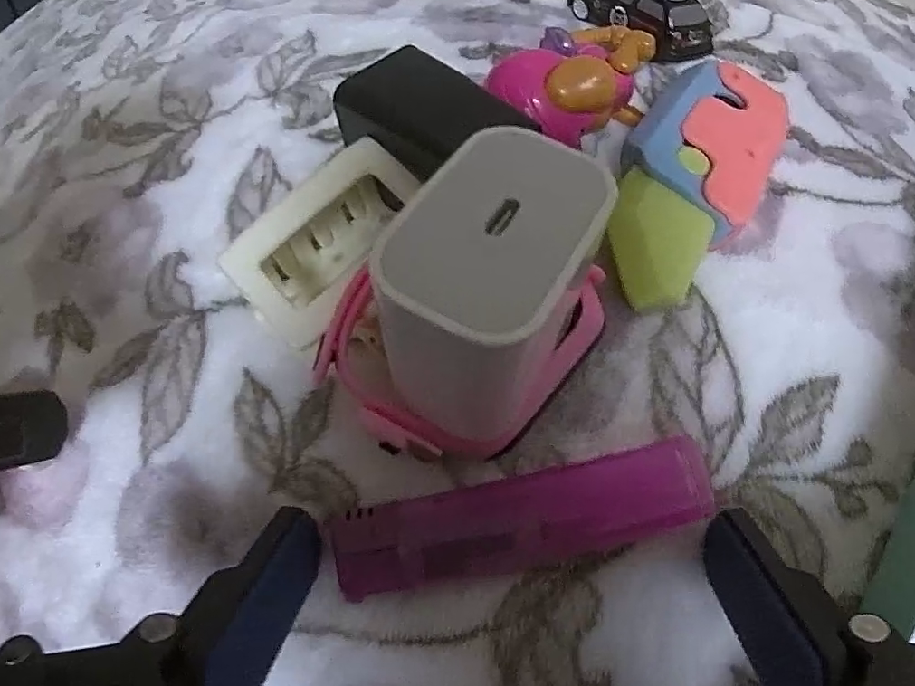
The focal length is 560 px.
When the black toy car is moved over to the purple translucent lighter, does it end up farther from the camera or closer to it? closer
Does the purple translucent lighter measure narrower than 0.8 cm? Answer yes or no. no
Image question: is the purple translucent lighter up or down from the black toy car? down
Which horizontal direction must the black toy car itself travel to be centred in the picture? left
